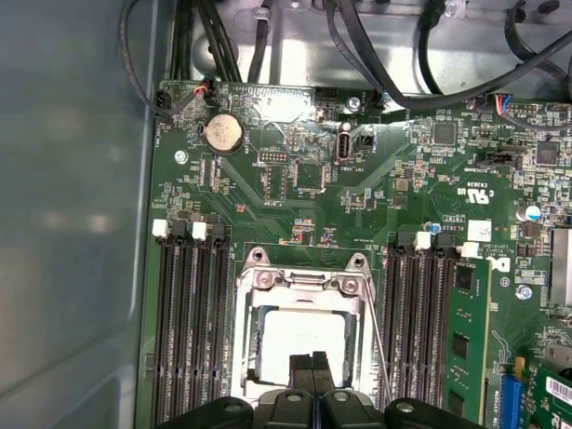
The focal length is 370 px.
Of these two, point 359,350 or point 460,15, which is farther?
point 460,15

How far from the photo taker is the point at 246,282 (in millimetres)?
200

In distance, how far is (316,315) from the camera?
0.195m

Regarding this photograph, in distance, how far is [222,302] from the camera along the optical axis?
201mm

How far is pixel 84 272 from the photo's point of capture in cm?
15.0

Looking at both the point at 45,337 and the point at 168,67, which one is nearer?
the point at 45,337

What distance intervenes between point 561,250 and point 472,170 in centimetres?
6.3

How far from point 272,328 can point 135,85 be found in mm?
139

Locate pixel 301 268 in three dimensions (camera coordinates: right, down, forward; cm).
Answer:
(0.9, 2.9, 20.1)

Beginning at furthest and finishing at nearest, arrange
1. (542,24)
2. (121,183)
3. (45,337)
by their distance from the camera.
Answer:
1. (542,24)
2. (121,183)
3. (45,337)

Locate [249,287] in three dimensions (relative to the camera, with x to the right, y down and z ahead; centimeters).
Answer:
(-2.0, 3.9, 19.9)

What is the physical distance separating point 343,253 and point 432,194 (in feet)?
0.194

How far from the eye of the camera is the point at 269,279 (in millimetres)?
198

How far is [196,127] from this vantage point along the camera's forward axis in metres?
0.207

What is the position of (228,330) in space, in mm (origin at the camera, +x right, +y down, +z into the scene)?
(-32, 64, 201)

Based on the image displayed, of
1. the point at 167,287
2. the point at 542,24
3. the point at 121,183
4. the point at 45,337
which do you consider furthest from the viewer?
the point at 542,24

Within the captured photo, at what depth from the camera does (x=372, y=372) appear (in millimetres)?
199

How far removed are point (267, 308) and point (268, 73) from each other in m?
0.138

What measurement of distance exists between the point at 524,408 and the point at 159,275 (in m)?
0.204

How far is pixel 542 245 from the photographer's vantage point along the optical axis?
0.663 feet

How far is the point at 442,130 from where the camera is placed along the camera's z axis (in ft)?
0.673

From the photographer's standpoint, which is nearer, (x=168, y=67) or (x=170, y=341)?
(x=170, y=341)

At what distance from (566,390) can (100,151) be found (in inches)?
9.05
